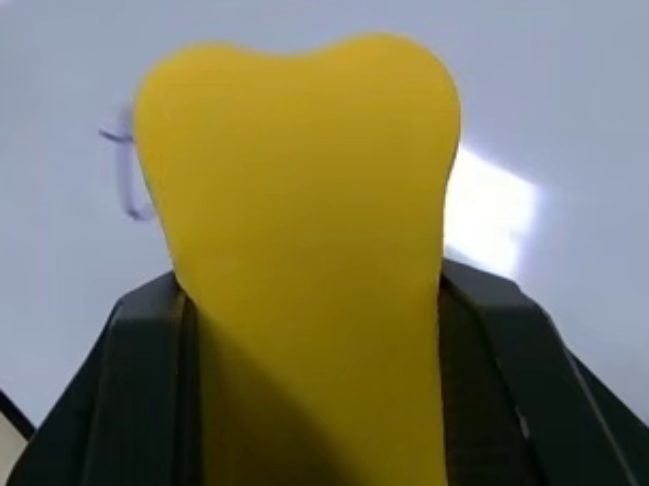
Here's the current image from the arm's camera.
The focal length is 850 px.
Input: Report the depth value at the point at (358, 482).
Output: 89 mm
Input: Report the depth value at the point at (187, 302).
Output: 88 mm
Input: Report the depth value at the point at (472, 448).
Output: 82 mm
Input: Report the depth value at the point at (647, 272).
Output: 187 mm
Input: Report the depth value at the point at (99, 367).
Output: 76 mm
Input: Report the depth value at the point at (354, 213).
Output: 90 mm
